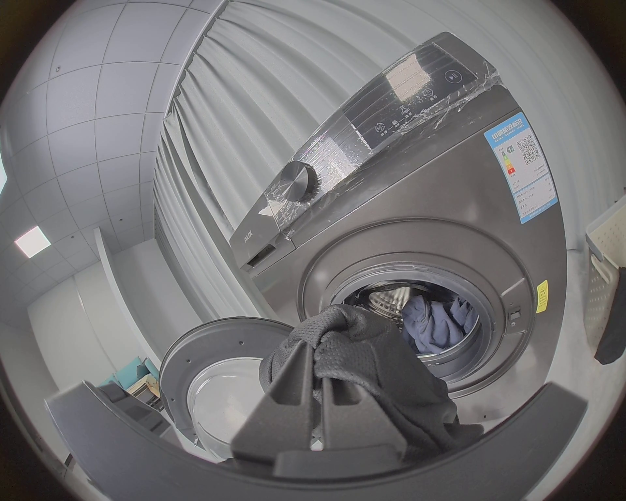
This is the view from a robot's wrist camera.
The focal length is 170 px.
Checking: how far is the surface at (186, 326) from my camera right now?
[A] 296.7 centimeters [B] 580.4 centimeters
A
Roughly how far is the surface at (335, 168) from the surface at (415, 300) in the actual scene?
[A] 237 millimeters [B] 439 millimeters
B
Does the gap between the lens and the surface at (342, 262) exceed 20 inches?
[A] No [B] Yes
A
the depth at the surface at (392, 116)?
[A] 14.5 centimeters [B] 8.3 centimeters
A
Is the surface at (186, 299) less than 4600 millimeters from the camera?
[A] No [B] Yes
B
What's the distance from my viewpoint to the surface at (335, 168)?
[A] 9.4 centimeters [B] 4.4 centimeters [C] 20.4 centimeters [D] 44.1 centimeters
C
